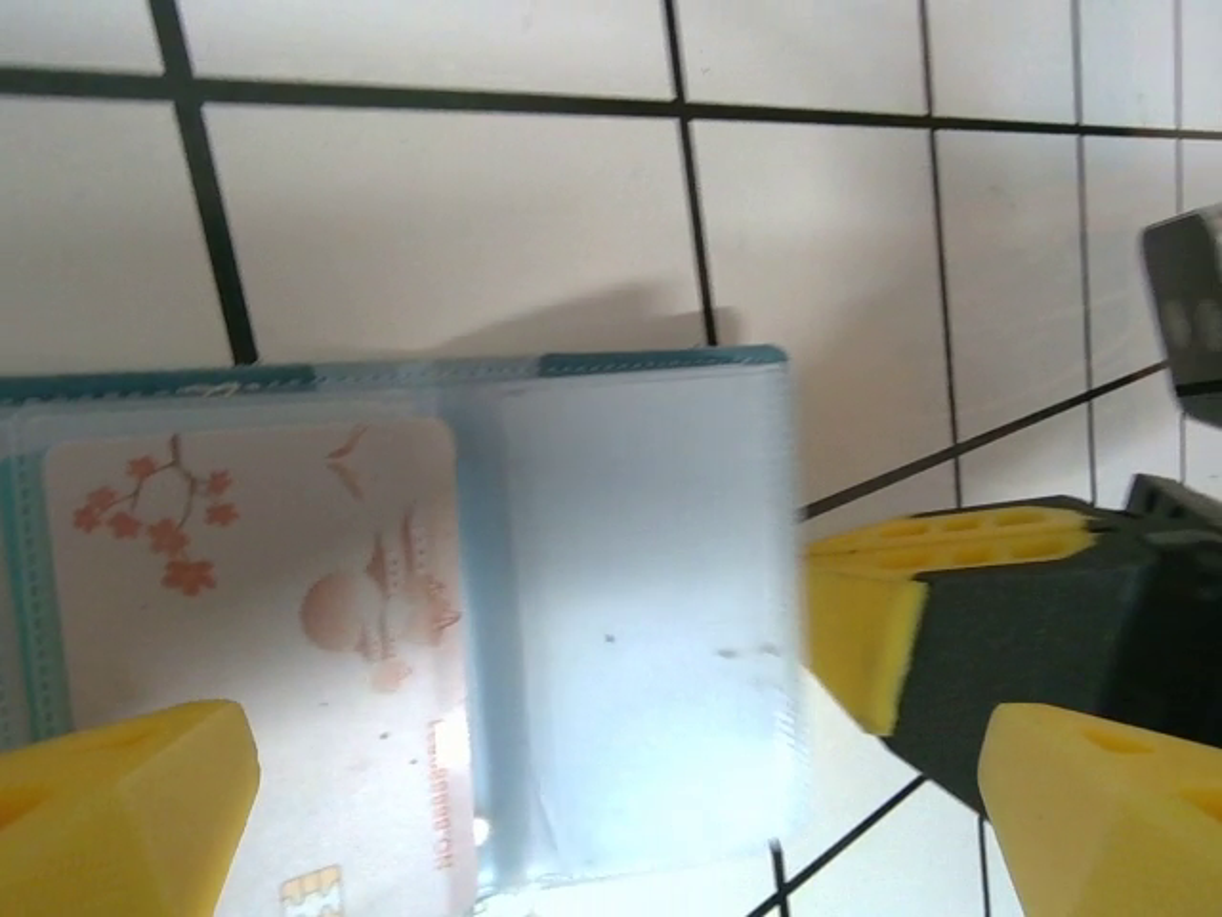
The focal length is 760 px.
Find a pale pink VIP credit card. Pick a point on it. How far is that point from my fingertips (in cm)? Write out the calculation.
Where the fingertips would meet: pixel (618, 738), depth ≈ 9.4 cm
Pale pink VIP credit card: pixel (260, 568), depth ≈ 11.2 cm
Forward = object depth - fingertip depth = 11.2 - 9.4 = 1.8 cm
Right of the fingertips ≈ -5.3 cm
Down from the fingertips ≈ -1.9 cm
Straight-line distance = sqrt(forward^2 + right^2 + down^2) = sqrt(1.8^2 + (-5.3)^2 + (-1.9)^2) = 5.9 cm
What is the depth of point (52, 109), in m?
0.102
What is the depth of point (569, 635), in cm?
14.5
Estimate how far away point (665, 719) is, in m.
0.156
